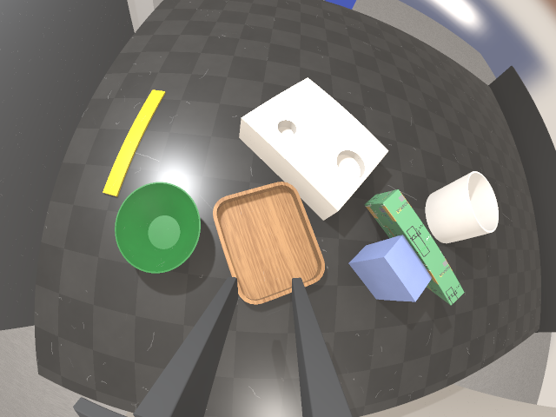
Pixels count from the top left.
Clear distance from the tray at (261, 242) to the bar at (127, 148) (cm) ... 12.7
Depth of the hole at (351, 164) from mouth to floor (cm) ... 1.2
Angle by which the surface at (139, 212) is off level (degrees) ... 51
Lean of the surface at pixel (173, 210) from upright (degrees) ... 41
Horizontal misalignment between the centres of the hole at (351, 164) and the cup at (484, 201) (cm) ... 21.2
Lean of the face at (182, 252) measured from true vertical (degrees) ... 37
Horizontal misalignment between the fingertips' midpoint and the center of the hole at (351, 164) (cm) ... 17.6
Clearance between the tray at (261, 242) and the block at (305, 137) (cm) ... 0.4
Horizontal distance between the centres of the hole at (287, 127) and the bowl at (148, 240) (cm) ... 18.3
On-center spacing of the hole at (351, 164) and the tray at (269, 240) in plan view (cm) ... 12.9
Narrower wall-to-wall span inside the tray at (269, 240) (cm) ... 9.4
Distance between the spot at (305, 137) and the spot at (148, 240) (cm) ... 21.6
